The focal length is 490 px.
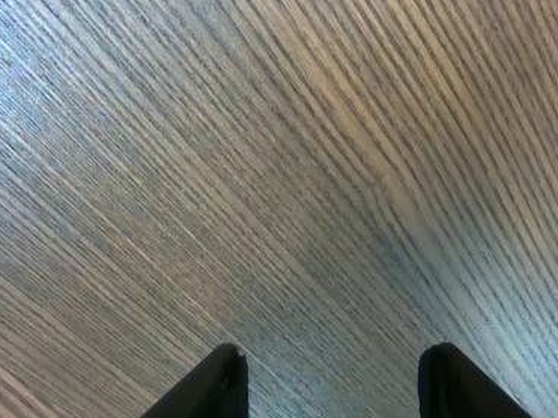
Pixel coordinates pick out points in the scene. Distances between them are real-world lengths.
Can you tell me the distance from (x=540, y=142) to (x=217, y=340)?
4.34 inches

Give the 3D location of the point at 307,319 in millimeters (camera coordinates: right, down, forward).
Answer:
(9, 33, 149)

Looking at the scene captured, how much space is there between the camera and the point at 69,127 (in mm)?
129

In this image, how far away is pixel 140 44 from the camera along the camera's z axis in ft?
0.393

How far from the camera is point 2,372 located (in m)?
0.162

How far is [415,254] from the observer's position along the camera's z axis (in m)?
0.138

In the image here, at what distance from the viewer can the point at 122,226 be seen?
0.458 ft

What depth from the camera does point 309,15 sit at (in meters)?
0.114

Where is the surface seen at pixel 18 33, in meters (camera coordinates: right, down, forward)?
(-0.060, -0.041, 0.121)

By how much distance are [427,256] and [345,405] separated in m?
0.060

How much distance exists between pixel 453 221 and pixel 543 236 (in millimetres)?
28

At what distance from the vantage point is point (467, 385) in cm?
7.2

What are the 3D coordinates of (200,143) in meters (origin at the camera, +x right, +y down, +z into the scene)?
(-0.020, -0.017, 0.129)

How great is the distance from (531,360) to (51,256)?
0.492 feet

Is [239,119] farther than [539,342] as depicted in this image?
No

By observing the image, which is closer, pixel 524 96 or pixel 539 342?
pixel 524 96

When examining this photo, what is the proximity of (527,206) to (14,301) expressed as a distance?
149 millimetres

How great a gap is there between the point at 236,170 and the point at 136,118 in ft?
0.092

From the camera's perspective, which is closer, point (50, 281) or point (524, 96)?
point (524, 96)

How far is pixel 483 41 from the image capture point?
0.114 meters

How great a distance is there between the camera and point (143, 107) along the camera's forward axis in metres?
0.126
